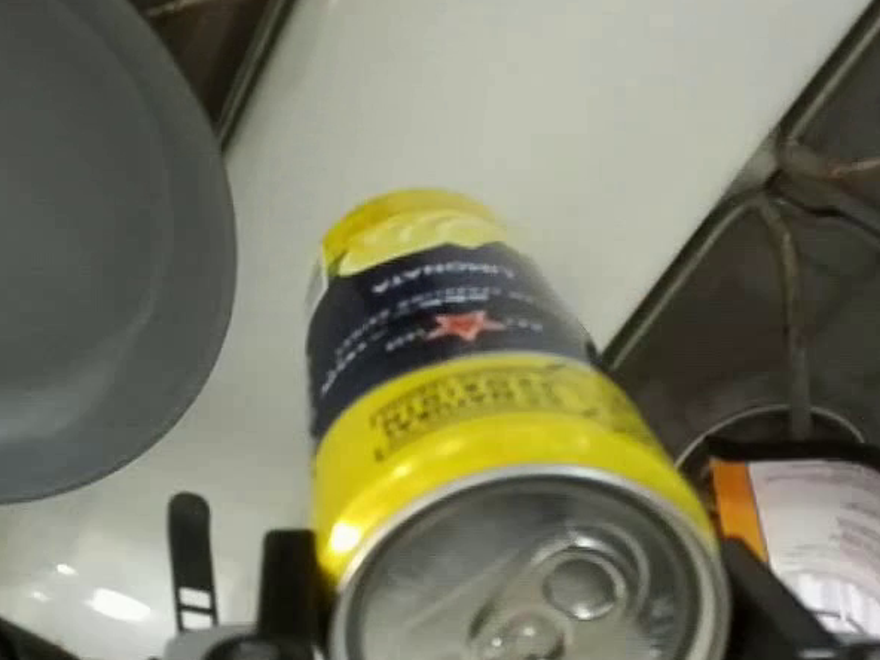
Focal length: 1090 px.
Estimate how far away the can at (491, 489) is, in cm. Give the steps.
Physical size ≈ 5.0 cm
Opposite edges: (313, 509), (675, 470)
Size in pixels = √((675 − 313)² + (509 − 470)²) = 364 px
Distance from the camera = focal length × physical size ÷ size in pixels = 1090 × 5.0 ÷ 364 = 15.0 cm
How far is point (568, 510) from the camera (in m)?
0.147
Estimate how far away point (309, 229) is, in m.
0.401
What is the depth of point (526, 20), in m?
0.355
